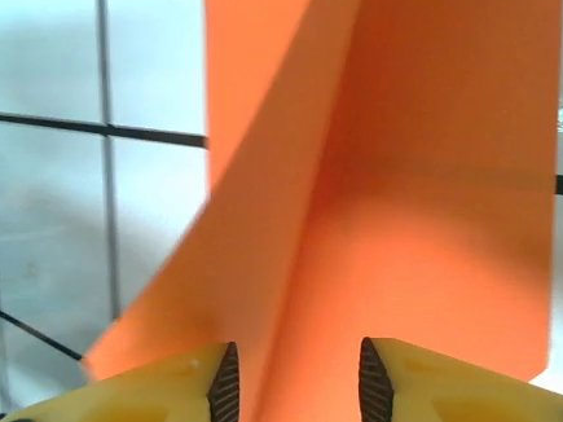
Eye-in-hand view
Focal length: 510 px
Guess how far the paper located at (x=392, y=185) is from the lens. 122 mm
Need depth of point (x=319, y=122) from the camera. 129 mm
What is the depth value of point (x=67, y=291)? 220 mm
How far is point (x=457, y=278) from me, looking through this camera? 117 mm
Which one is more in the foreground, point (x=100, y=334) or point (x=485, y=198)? point (x=485, y=198)
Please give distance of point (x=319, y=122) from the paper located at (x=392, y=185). 25 mm
